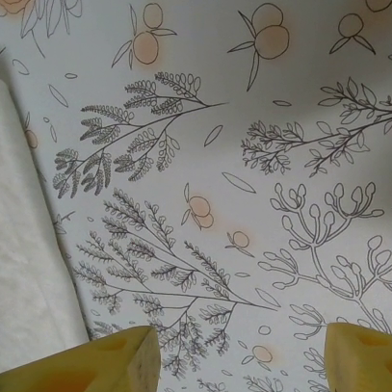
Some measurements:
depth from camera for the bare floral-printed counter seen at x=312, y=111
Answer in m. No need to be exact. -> 0.11 m
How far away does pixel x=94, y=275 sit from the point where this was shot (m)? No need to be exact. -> 0.21 m
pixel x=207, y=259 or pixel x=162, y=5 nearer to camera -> pixel x=162, y=5
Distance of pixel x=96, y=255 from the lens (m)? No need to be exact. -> 0.20 m
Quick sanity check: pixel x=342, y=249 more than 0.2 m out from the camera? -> nope
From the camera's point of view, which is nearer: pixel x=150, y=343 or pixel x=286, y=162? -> pixel x=150, y=343
